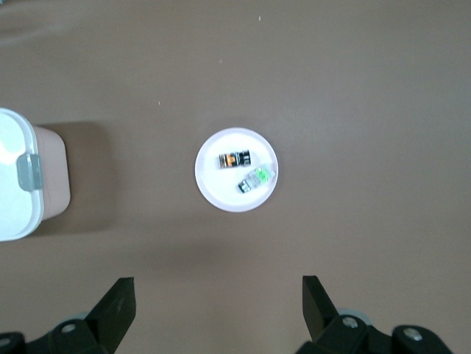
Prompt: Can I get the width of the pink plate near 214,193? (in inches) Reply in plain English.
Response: Width-wise, the pink plate near 214,193 comes in at 7.3 in.

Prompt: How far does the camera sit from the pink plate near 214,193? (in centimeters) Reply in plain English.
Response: Seen from the camera, the pink plate near 214,193 lies at a depth of 64.3 cm.

